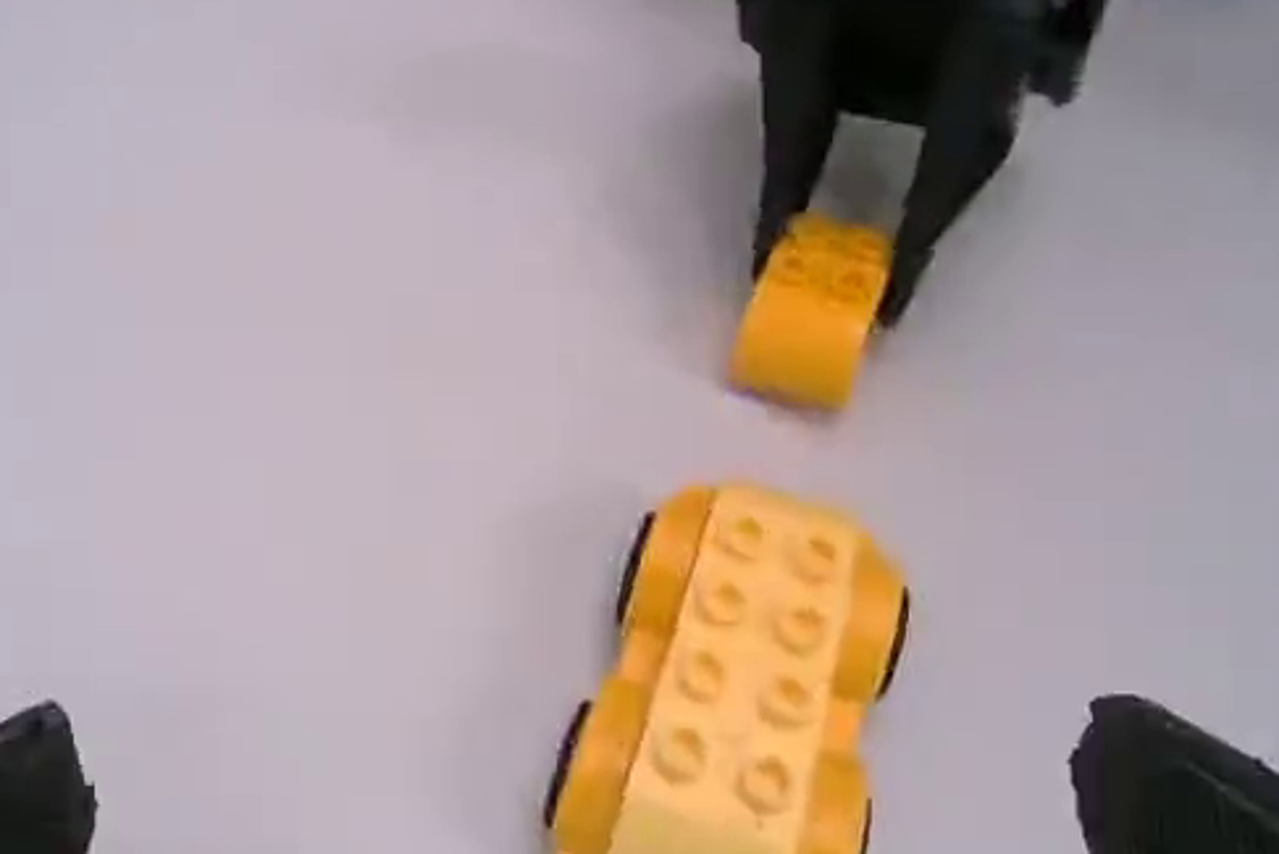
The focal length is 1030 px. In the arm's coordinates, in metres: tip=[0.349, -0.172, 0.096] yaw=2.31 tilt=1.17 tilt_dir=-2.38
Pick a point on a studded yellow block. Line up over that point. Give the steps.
Studded yellow block: at (804, 329)
Going straight down, the gripper lands: below the image
Gap right in the image ≈ 0.055 m
Gap up in the image ≈ 0.152 m
Image right, in the arm's axes = (cos(yaw), sin(yaw)) = (cos(2.31), sin(2.31)) = (-0.674, 0.739)
Image up, in the arm's axes = (-sin(yaw), cos(yaw)) = (-0.739, -0.674)
Move = gap right × image right + gap up × image up = 0.055 × (-0.674, 0.739) + 0.152 × (-0.739, -0.674) = (-0.149, -0.062) m
Target = tip + move = (0.349, -0.172) + (-0.149, -0.062) = (0.200, -0.234) m
Length of the move = √((-0.149)² + (-0.062)²) = 0.161 m
Lined up before the move (within 0.02 m)? 0.161 ≥ 0.02, so no
